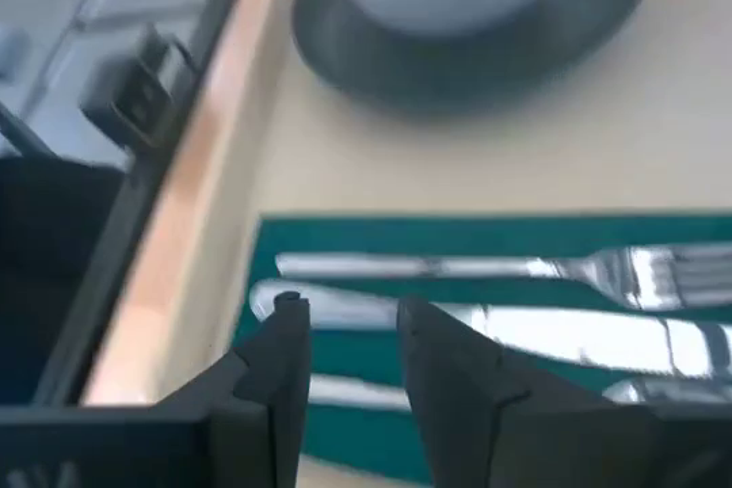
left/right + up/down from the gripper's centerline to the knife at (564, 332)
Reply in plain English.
Move 8.9 cm to the right and 4.0 cm down.
